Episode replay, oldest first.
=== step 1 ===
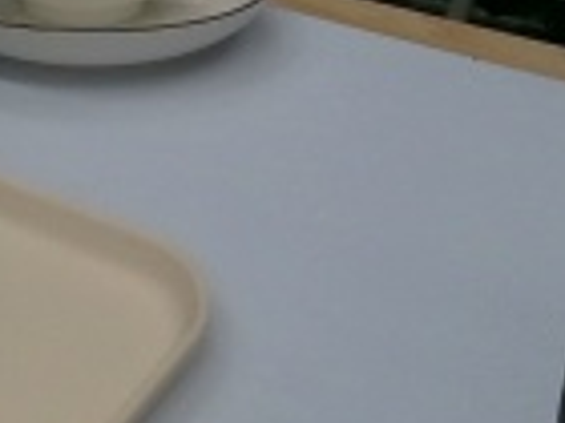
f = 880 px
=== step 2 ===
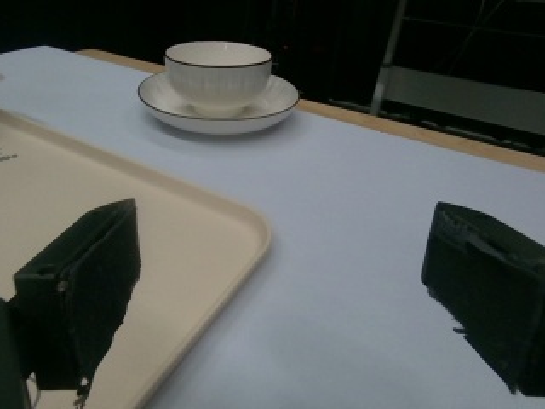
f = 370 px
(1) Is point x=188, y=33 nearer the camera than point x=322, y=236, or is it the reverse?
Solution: point x=322, y=236
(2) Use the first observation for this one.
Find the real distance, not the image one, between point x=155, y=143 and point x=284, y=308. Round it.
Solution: 10 centimetres
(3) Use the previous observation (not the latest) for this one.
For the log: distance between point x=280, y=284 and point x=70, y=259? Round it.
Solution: 7 centimetres
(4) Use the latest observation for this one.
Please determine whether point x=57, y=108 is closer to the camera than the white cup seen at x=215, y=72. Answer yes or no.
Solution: no
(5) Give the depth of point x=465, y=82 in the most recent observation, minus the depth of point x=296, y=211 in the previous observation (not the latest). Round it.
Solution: 126 centimetres
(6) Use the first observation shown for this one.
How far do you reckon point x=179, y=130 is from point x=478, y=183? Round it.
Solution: 11 centimetres
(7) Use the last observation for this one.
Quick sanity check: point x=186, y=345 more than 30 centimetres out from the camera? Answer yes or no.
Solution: no
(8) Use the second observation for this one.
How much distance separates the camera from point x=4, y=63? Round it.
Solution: 53 centimetres
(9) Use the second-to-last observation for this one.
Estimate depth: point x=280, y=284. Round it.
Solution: 28 centimetres
